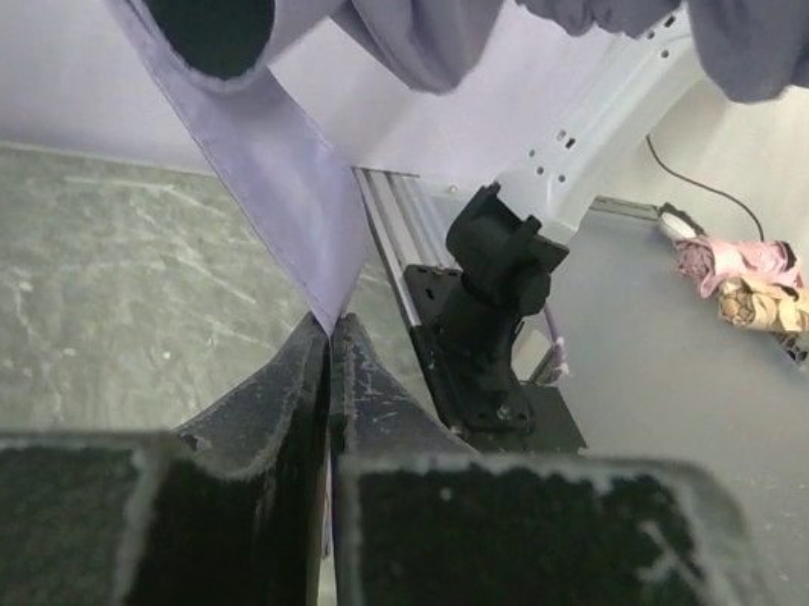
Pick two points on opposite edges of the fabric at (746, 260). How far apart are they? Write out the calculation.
Physical span ~ 15.5 cm
Edges: (678, 269), (796, 255)
Apparent span = sqrt((796 - 678)**2 + (269 - 255)**2) = 119 px
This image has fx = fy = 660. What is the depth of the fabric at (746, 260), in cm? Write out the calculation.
Distance from the camera = focal length * physical span / apparent span = 660 * 15.5 / 119 = 86.0 cm
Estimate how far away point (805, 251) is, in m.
1.023
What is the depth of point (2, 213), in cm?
55.5
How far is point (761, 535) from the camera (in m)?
0.529
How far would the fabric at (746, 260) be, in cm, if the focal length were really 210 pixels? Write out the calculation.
Distance from the camera = focal length * physical span / apparent span = 210 * 15.5 / 119 = 27.4 cm
